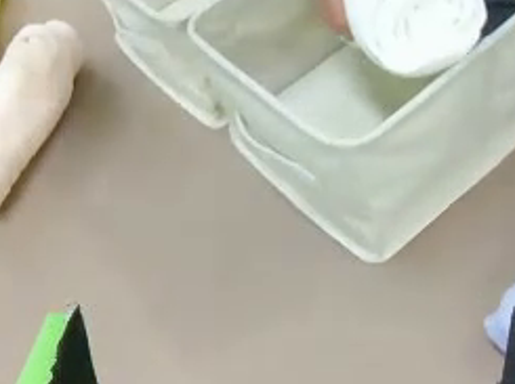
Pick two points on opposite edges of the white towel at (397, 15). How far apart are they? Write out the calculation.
Actual size ≈ 10.2 cm
Edge pixels: (347, 15), (486, 15)
Apparent size = 486 − 347 = 139 px
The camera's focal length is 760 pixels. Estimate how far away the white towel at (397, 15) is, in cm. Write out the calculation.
Depth = focal length × actual size ÷ apparent size = 760 × 10.2 ÷ 139 = 55.8 cm
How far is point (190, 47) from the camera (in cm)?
65.1
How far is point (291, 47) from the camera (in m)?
0.726
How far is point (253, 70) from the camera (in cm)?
71.3
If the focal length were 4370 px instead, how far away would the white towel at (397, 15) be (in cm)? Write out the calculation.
Depth = focal length × actual size ÷ apparent size = 4370 × 10.2 ÷ 139 = 320.7 cm
